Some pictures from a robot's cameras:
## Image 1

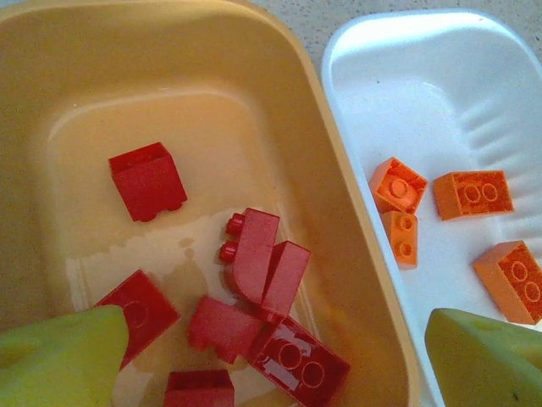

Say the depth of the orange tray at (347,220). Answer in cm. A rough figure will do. Seen from the camera, the orange tray at (347,220) lies at a depth of 16 cm.
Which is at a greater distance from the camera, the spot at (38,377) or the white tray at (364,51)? From the camera's viewpoint, the farther of the spot at (38,377) and the white tray at (364,51) is the white tray at (364,51).
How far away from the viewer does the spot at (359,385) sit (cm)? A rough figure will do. The estimated depth of the spot at (359,385) from the camera is 17 cm.
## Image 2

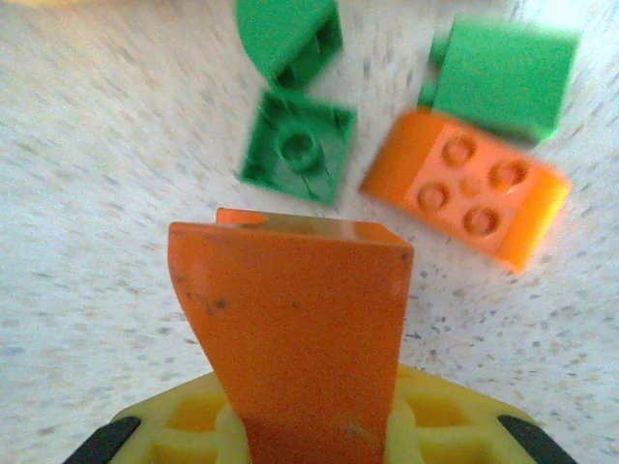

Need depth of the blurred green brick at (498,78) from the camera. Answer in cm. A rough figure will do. The distance between the lens and the blurred green brick at (498,78) is 12 cm.
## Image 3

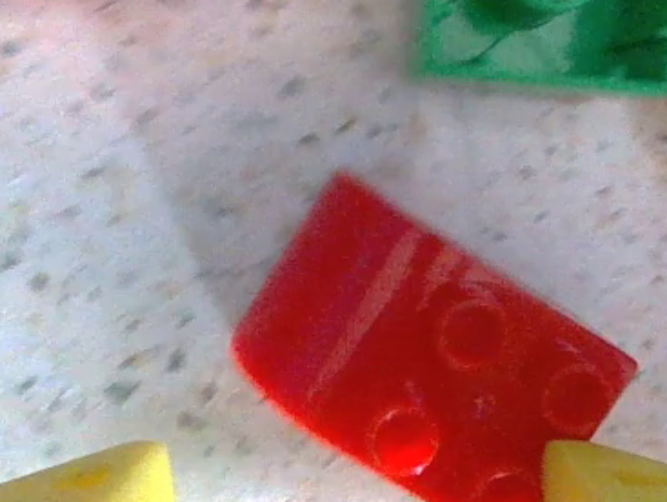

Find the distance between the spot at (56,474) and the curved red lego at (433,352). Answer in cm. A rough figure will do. Straight-line distance, the spot at (56,474) to the curved red lego at (433,352): 5 cm.
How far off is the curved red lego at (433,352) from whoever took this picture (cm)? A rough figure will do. Looking through the camera, the curved red lego at (433,352) is about 9 cm away.
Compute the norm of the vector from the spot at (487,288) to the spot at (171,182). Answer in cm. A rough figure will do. A string stretched from the spot at (487,288) to the spot at (171,182) would measure 5 cm.
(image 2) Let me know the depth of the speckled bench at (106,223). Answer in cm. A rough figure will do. The camera is separated from the speckled bench at (106,223) by 16 cm.
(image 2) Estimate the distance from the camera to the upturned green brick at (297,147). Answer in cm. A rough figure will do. Looking through the camera, the upturned green brick at (297,147) is about 12 cm away.
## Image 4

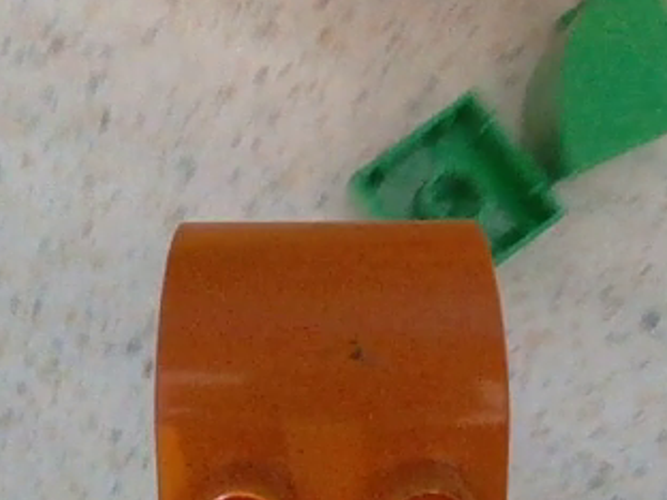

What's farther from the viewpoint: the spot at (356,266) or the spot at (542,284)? Between the spot at (356,266) and the spot at (542,284), the object deeper in the scene is the spot at (542,284).
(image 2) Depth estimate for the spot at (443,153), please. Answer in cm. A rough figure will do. The spot at (443,153) has a depth from the camera of 12 cm.
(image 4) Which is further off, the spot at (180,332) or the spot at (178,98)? From the camera's viewpoint, the farther of the spot at (180,332) and the spot at (178,98) is the spot at (178,98).
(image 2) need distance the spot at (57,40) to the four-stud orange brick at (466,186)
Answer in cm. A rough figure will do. Between the spot at (57,40) and the four-stud orange brick at (466,186), the distance is 17 cm.
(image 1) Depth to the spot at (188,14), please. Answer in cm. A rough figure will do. Seen from the camera, the spot at (188,14) lies at a depth of 17 cm.
